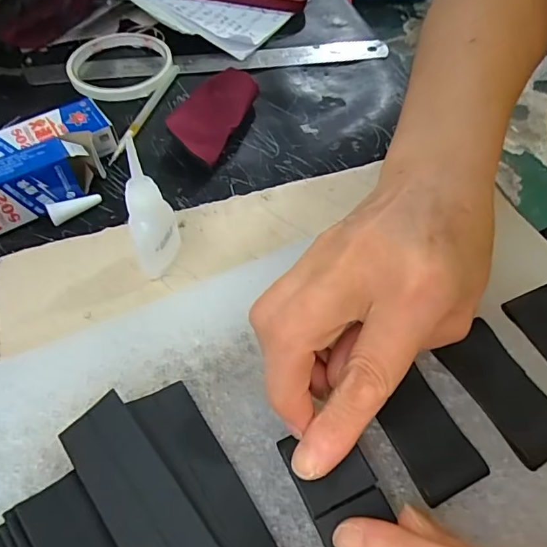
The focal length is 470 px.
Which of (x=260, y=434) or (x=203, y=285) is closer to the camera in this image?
(x=260, y=434)

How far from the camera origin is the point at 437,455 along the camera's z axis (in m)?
0.181

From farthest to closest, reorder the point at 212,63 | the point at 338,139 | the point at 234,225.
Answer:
the point at 212,63
the point at 338,139
the point at 234,225

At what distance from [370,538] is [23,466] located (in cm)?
13.1

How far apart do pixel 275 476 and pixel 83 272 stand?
0.152 metres

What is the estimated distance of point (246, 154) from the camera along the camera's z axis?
0.349 meters

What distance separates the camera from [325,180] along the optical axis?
299 mm

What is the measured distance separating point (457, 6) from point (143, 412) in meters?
0.277

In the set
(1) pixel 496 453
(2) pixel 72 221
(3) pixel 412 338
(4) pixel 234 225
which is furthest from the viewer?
(2) pixel 72 221

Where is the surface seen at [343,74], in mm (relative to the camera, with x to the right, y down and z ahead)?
(60, -172, 406)

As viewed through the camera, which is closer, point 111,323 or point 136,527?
point 136,527

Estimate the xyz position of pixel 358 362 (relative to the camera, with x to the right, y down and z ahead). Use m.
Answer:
(0.030, 0.031, 0.167)

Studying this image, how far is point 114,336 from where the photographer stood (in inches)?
8.39

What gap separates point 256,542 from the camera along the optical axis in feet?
0.535

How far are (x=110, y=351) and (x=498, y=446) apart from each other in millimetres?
166

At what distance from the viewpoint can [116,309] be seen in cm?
24.6

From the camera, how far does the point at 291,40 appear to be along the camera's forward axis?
434mm

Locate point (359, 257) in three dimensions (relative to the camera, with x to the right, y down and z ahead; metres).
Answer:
(0.031, -0.006, 0.168)

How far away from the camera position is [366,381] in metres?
0.164

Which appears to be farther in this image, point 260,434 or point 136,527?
point 260,434

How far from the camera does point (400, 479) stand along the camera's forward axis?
0.587 ft

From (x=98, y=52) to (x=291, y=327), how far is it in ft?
1.247

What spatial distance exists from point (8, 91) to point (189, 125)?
6.60 inches
